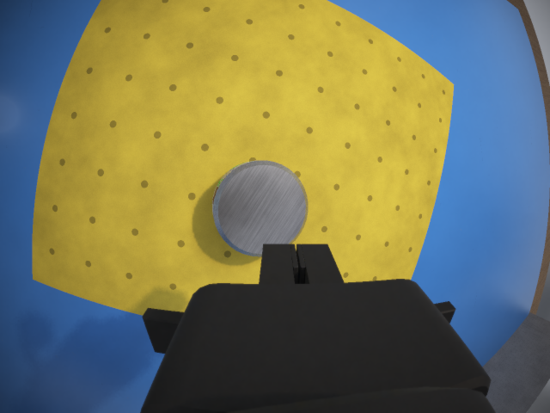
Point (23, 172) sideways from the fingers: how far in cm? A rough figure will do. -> For point (23, 172): 28 cm left.
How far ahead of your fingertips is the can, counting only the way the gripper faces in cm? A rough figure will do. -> Estimated 9 cm.
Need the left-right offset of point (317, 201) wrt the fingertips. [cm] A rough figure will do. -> Should be 3 cm right.
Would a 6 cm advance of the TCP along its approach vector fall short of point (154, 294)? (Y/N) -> Y
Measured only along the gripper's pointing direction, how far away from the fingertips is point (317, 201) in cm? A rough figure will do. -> About 14 cm along the axis.
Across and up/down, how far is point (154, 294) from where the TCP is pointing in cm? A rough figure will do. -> 14 cm left and 9 cm down to line up with point (154, 294).
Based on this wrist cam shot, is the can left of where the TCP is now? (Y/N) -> Y
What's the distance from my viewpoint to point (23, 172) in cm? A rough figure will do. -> 18 cm.
